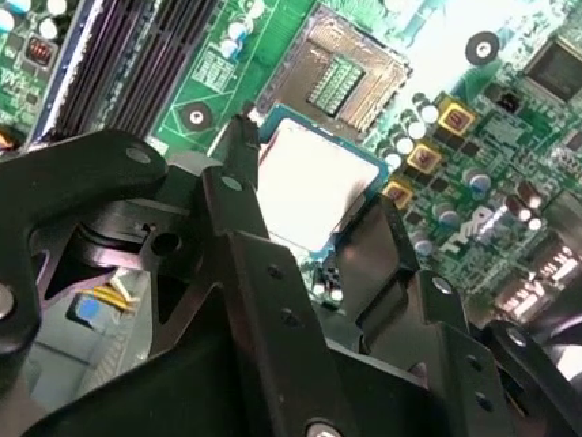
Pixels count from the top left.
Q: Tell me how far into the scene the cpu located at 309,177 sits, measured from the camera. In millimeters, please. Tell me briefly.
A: Somewhere near 152 millimetres.
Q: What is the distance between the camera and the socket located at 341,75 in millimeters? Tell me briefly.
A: About 194 millimetres.
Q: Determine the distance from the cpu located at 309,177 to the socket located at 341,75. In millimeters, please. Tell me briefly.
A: approx 59 millimetres
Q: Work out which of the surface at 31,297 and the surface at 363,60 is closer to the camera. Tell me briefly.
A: Looks like the surface at 31,297.
